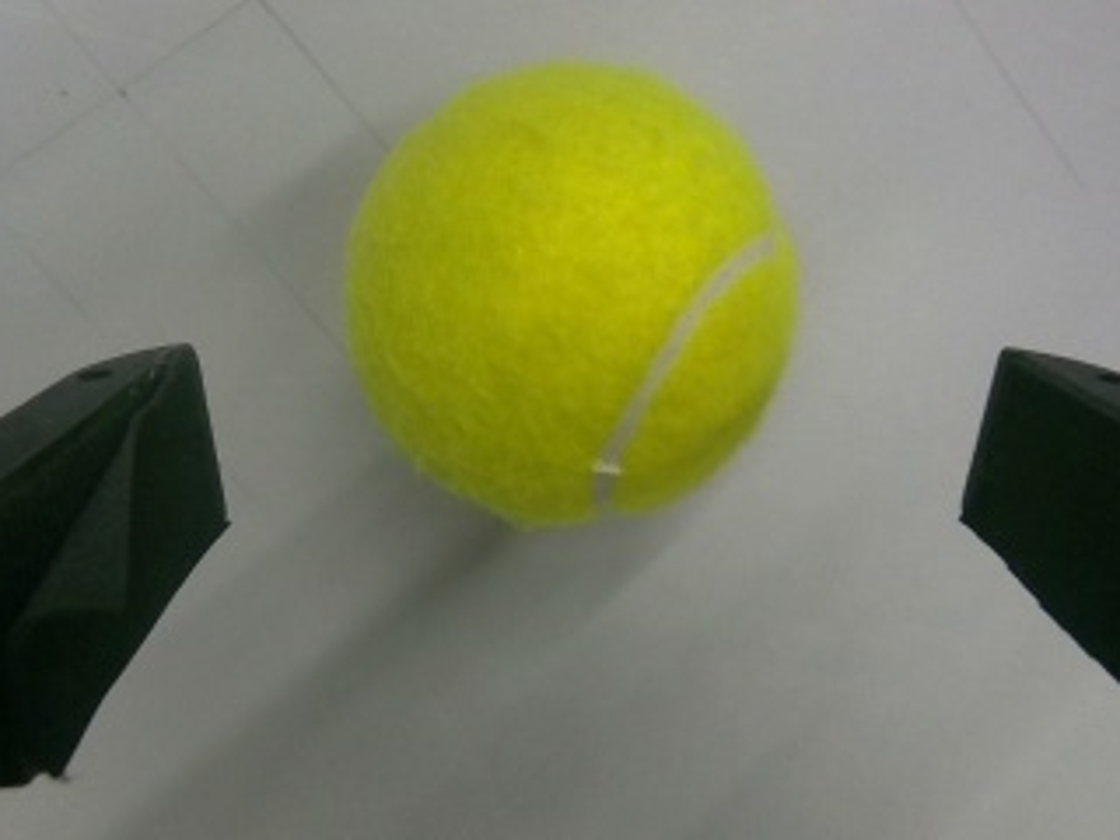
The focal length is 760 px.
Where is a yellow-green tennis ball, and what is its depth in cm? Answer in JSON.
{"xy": [572, 271], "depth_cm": 8.8}
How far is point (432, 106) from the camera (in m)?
0.145
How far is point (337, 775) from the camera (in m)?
0.142
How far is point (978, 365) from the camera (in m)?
0.170
